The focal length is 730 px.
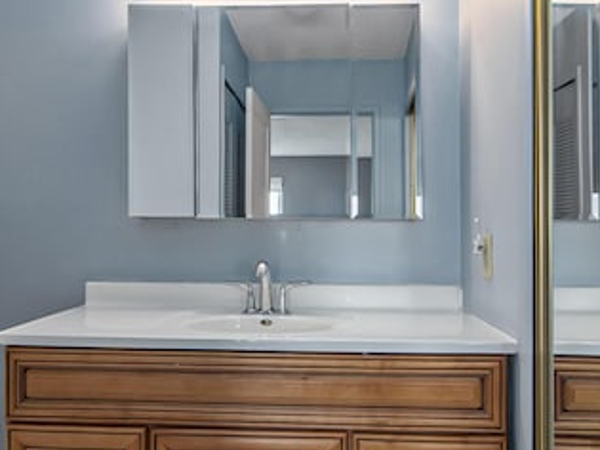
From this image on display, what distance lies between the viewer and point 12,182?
2.25m

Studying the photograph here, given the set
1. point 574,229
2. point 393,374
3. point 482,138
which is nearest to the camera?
point 574,229

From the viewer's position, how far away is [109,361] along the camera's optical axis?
5.35 ft

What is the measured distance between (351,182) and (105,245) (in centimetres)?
79

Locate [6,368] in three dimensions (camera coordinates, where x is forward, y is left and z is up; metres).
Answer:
(1.65, 0.68, -0.33)

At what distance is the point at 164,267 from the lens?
224 centimetres

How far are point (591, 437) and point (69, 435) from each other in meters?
1.10

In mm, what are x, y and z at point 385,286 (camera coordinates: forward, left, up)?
(2211, -258, -188)

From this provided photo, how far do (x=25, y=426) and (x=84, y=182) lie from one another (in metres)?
0.86

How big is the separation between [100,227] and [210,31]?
0.69 meters

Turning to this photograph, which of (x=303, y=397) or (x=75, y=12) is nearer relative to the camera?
(x=303, y=397)

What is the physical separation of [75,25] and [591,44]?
1.66m

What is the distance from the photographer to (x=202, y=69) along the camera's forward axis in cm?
216

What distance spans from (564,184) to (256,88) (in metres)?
1.14

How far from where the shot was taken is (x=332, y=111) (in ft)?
7.12

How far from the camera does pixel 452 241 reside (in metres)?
2.22

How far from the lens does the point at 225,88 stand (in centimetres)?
216

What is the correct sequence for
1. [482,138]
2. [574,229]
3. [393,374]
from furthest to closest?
[482,138] > [393,374] > [574,229]

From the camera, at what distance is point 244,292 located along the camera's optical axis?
218cm

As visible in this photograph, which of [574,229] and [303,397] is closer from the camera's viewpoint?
[574,229]

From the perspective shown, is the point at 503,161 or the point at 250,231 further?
the point at 250,231

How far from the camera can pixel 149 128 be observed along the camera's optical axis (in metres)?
2.16

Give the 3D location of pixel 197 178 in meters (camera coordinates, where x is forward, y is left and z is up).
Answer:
(2.15, 0.31, 0.14)
